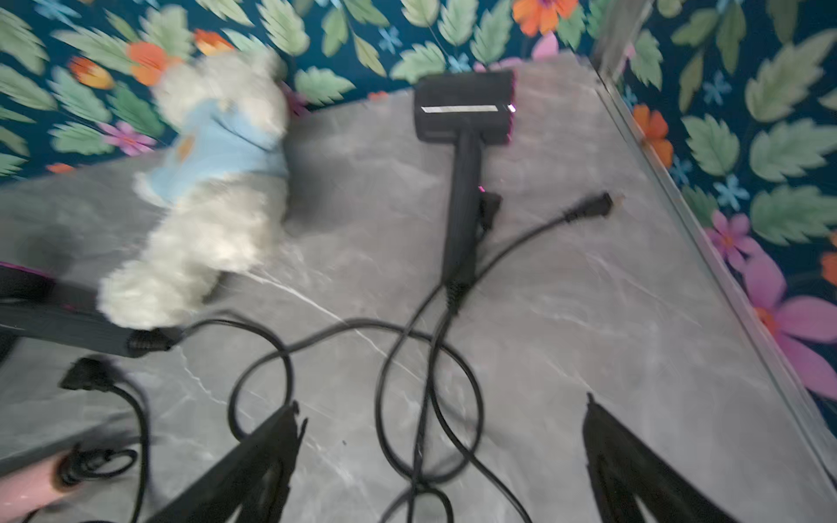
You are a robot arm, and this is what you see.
What's the left-right separation from the fingertips to the grey hair dryer seen at [463, 106]? No need to be exact. Don't use digits. -> right: three centimetres
What forward advance puts the fingertips level with the grey hair dryer seen at [463, 106]? No need to be exact. Don't use digits. -> twenty-eight centimetres
Let me know if the black plug seen at [88, 375] or the teddy bear seen at [219, 182] is nearer to the fingertips. -> the teddy bear
Would the jaws have to travel up or down in the wrist-cam image to be aimed directly at the grey hair dryer seen at [463, 106]? -> up
